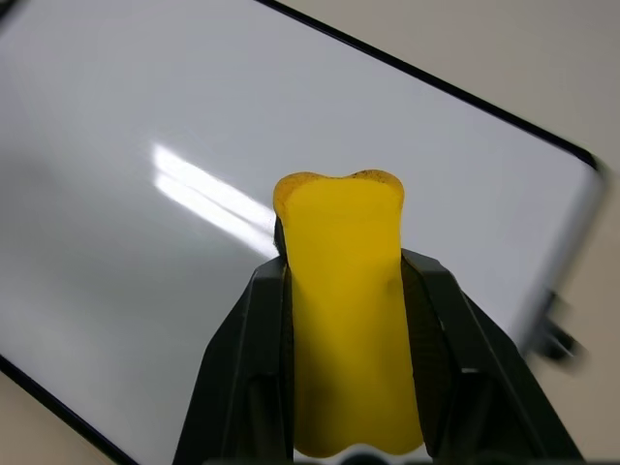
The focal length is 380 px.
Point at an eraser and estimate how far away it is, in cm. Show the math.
Pixel: (344, 311)
Opposite edges: (337, 177), (357, 443)
Size in the image = √((357 - 337)² + (443 - 177)²) = 267 px
Real size ≈ 6.2 cm
Depth = focal length · real size / size in the image = 380 · 6.2 / 267 = 8.8 cm
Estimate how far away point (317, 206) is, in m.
0.095
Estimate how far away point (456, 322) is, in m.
0.068
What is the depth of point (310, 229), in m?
0.092
